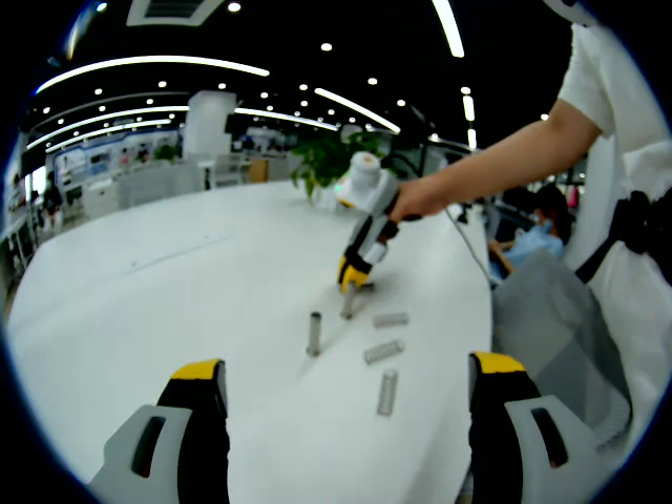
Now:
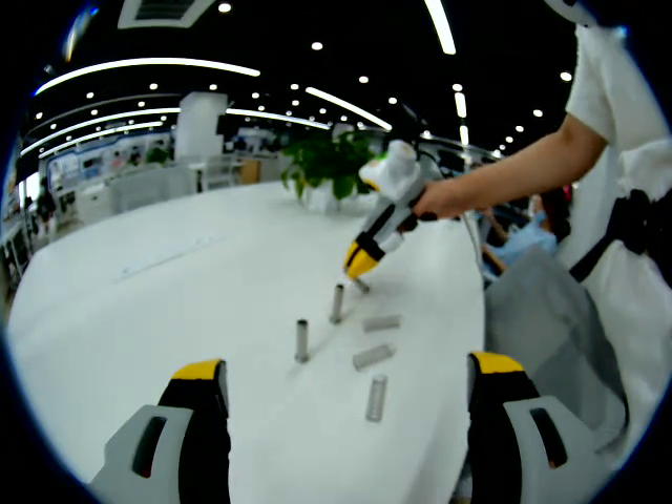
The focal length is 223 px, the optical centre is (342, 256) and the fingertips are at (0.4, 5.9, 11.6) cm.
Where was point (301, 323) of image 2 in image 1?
[315, 316]
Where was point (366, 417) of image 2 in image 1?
[377, 411]
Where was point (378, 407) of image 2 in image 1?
[388, 401]
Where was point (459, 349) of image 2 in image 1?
[466, 346]
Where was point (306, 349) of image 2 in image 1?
[318, 342]
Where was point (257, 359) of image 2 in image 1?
[263, 356]
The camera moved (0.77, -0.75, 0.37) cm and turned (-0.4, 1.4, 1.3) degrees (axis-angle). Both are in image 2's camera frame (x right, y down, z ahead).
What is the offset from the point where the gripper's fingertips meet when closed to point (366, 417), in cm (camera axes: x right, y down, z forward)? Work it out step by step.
Match in image 1: (377, 411)
Lens distortion: too large to triangulate
Depth ≈ 17.3 cm
Right of the camera ≈ 2.3 cm
Down from the camera ≈ 15.4 cm
From the fingertips = (right, down, depth) - fingertips = (2.3, 15.4, 17.3) - (0.4, 5.9, 11.6) = (1.9, 9.5, 5.7) cm
Between the fingers? no
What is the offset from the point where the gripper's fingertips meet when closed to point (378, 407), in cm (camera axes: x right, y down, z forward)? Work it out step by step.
Match in image 1: (388, 401)
Lens distortion: too large to triangulate
Depth ≈ 18.4 cm
Right of the camera ≈ 3.5 cm
Down from the camera ≈ 15.0 cm
From the fingertips = (right, down, depth) - fingertips = (3.5, 15.0, 18.4) - (0.4, 5.9, 11.6) = (3.1, 9.1, 6.8) cm
Between the fingers? no
